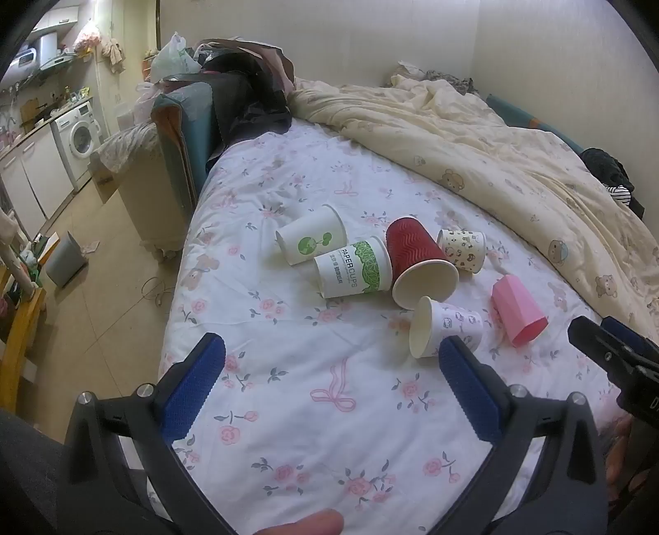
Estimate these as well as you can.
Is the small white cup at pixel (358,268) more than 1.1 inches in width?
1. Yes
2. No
1

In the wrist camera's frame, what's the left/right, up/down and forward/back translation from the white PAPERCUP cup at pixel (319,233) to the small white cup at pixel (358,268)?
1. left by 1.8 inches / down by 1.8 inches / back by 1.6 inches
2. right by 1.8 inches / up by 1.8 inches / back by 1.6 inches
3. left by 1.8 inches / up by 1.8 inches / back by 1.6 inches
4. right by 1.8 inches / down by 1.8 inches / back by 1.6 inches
4

